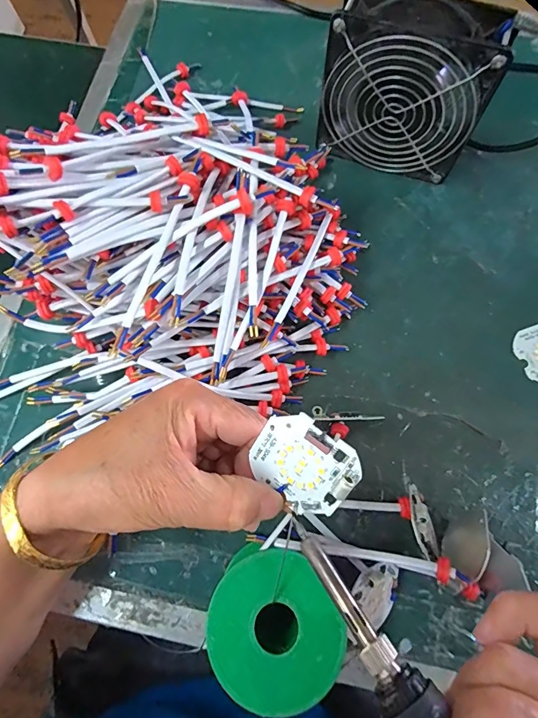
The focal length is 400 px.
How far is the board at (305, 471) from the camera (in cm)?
18.3
